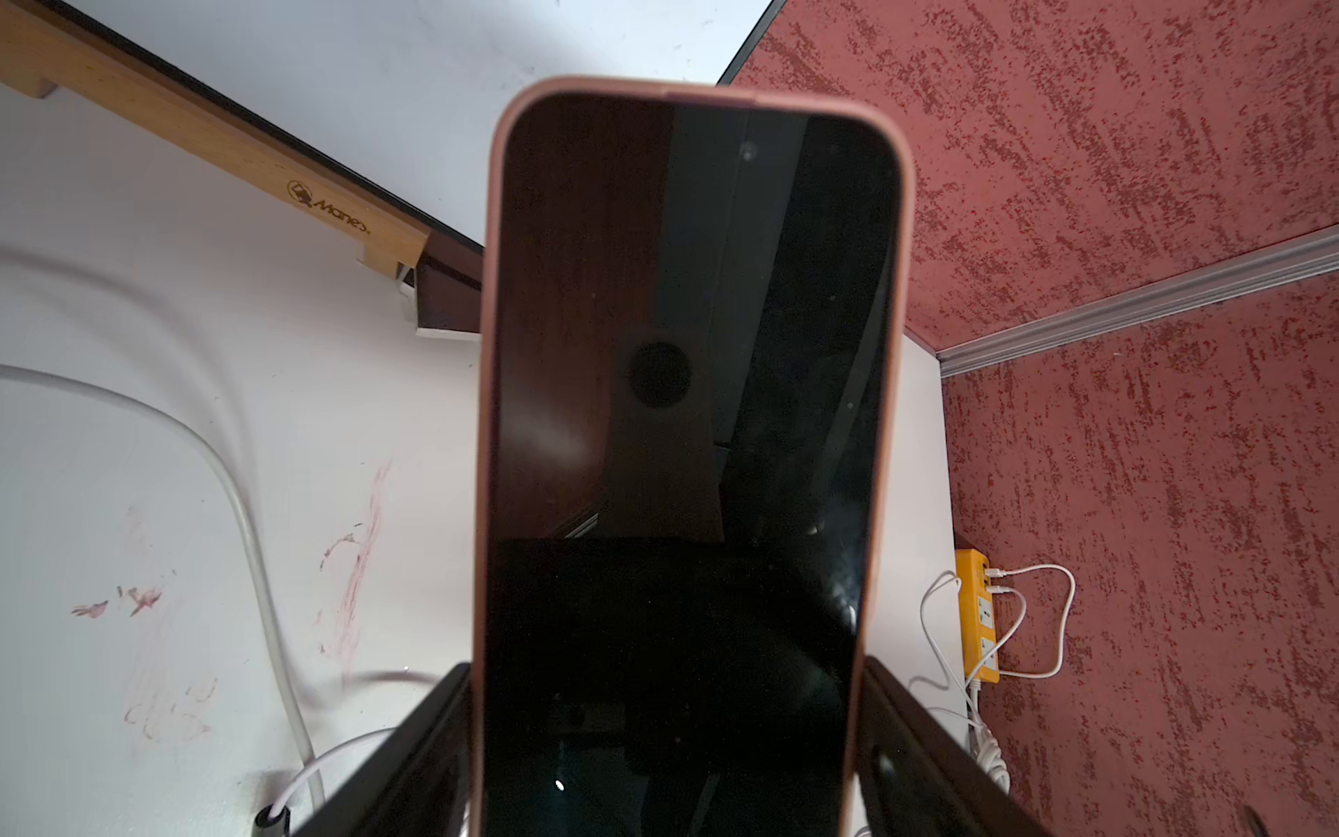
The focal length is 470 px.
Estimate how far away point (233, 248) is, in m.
0.251
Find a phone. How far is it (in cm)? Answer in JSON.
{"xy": [699, 219], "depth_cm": 8.0}
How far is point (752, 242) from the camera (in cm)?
8.0
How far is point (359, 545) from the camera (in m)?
0.257
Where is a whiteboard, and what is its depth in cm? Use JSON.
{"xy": [388, 82], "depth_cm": 22.0}
